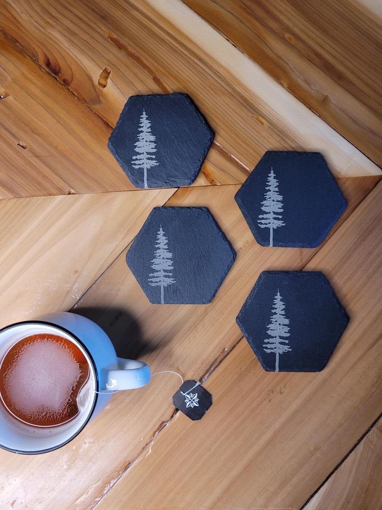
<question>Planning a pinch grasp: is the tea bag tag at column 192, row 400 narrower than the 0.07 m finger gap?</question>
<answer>yep</answer>
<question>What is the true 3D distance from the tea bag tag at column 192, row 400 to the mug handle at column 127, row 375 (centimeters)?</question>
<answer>10.2 cm</answer>
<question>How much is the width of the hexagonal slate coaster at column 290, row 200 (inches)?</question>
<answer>4.0 in</answer>
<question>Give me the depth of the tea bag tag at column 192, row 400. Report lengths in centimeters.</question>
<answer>55.7 cm</answer>
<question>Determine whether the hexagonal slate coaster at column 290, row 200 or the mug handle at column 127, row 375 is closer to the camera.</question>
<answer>the mug handle</answer>
